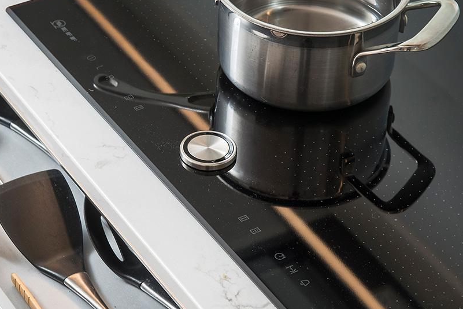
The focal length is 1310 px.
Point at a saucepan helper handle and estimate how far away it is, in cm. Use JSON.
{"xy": [421, 37], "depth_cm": 106.4}
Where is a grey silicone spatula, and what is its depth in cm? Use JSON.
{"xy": [62, 260], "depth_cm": 121.9}
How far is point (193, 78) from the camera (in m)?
1.206
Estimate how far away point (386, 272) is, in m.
1.029
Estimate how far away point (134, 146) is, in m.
1.132
